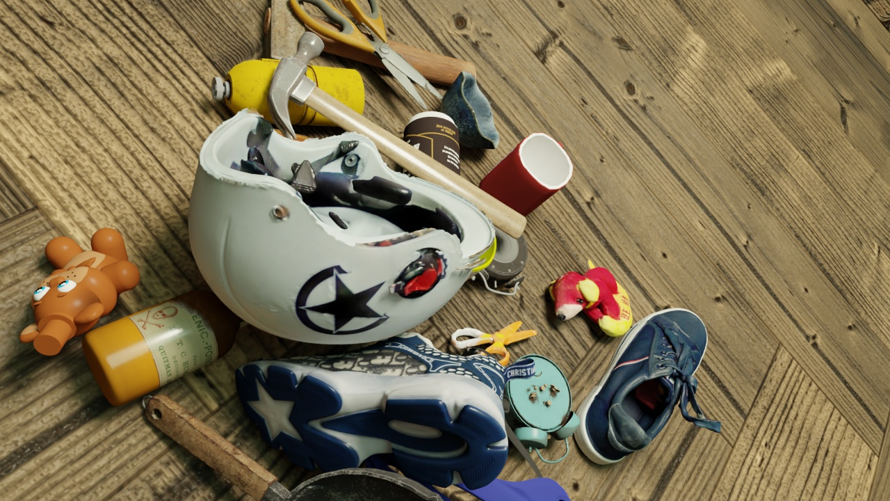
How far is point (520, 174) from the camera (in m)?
0.818
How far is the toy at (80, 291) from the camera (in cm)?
53.0
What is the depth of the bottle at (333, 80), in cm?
73.7
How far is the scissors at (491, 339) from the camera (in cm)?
76.3
